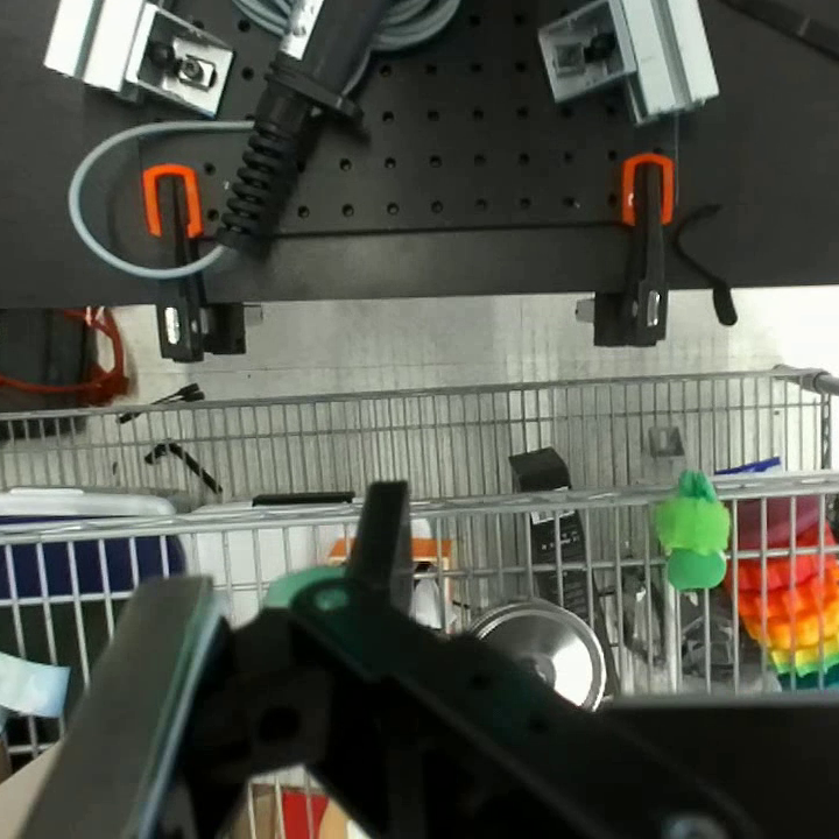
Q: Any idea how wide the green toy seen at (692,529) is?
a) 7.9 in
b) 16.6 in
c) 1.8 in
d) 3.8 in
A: c
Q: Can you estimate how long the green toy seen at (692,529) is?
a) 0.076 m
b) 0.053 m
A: a
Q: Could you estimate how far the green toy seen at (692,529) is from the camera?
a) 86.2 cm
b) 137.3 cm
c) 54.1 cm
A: c
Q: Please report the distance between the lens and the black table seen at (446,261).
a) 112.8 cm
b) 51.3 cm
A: b
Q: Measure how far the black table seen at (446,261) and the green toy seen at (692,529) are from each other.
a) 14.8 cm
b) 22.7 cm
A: b
